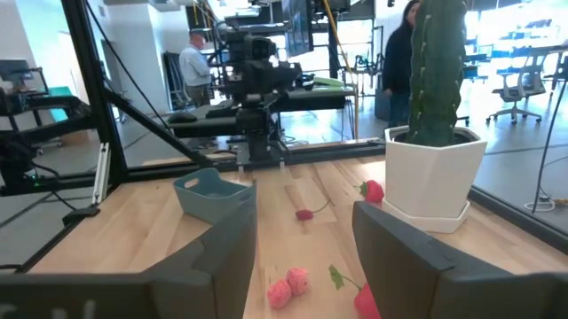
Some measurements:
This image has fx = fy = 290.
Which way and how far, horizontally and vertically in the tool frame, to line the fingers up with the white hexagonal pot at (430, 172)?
7.6 inches right, then 3.8 inches down
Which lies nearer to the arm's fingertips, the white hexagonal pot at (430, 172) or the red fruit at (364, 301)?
the red fruit
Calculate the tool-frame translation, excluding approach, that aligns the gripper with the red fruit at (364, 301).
2.9 inches right, then 7.0 inches down
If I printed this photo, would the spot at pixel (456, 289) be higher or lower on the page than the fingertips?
lower
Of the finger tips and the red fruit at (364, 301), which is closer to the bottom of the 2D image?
the red fruit at (364, 301)
